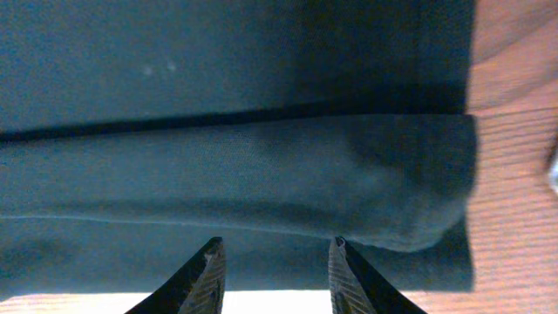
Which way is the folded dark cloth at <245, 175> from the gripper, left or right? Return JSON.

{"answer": "left"}

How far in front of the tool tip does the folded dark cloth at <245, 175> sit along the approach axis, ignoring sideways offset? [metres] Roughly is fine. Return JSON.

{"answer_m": 0.05}

